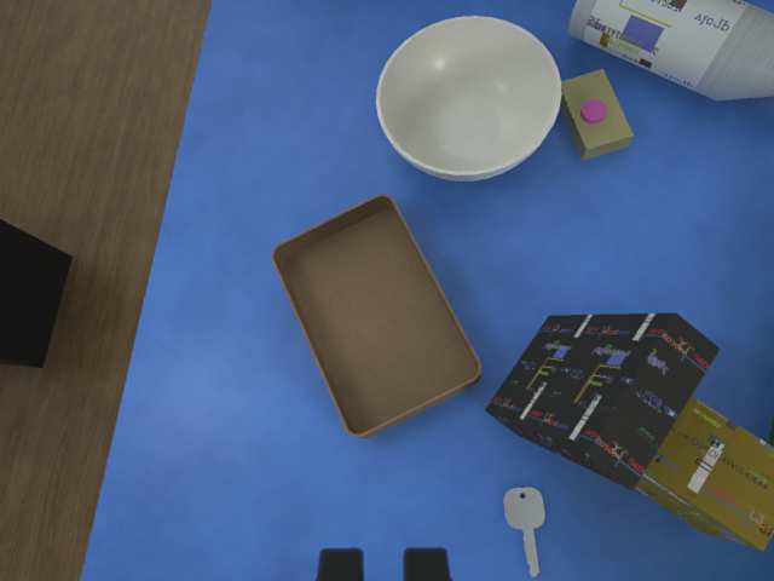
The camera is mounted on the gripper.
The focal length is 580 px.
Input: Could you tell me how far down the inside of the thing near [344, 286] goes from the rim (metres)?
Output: 0.026 metres.
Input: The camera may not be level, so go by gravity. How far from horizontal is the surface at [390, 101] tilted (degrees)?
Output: 69°.
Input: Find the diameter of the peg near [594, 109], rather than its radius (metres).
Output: 0.020 metres.
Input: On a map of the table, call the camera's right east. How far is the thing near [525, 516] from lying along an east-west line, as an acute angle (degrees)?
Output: 86°.
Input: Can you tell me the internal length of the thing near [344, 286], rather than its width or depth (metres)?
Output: 0.164 metres.
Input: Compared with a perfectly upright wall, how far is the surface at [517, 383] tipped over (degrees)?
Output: 23°.
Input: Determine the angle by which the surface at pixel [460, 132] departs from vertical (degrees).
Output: 90°.
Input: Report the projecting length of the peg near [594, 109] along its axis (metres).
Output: 0.006 metres.
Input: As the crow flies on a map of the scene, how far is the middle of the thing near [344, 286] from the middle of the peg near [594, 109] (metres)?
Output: 0.243 metres.
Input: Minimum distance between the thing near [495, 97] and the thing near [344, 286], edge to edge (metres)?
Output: 0.030 metres.
